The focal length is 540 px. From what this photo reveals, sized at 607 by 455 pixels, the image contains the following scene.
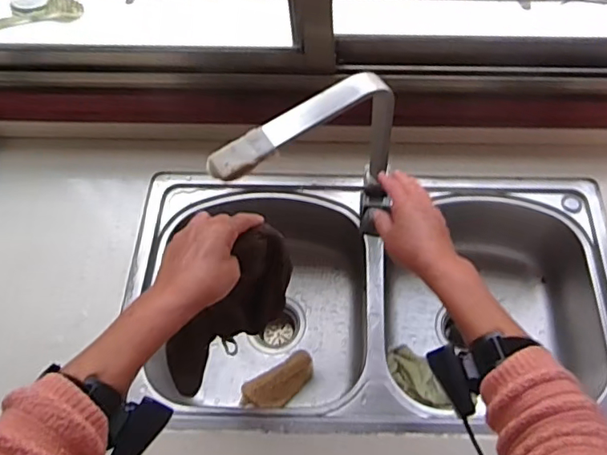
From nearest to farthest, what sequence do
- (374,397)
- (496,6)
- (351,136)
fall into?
(374,397)
(351,136)
(496,6)

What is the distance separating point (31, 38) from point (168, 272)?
0.67 metres

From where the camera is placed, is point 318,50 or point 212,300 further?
point 318,50

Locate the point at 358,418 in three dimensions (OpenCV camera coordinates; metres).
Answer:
(0.078, 0.263, 0.746)

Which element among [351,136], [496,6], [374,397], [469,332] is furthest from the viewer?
[496,6]

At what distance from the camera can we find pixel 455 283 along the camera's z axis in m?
0.56

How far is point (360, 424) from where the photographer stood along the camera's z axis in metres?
0.74

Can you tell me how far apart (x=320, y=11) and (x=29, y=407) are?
590 mm

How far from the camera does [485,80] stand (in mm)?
871

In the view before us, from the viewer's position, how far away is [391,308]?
1.01 m

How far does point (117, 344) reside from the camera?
1.613 feet

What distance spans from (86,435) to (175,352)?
0.998 feet

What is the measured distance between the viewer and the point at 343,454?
2.396ft

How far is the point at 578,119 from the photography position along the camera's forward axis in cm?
89.5

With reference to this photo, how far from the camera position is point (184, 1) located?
3.419ft

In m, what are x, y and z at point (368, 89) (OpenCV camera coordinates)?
(0.075, -0.157, 0.601)

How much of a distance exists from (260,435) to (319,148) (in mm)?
455

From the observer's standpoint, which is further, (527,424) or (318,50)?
(318,50)

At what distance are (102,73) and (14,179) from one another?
0.25 m

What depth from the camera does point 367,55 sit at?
85.7cm

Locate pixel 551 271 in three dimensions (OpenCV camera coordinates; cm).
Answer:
(46.8, 8.4, 97.9)

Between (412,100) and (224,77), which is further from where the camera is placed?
(224,77)

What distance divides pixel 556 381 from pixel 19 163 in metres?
0.95
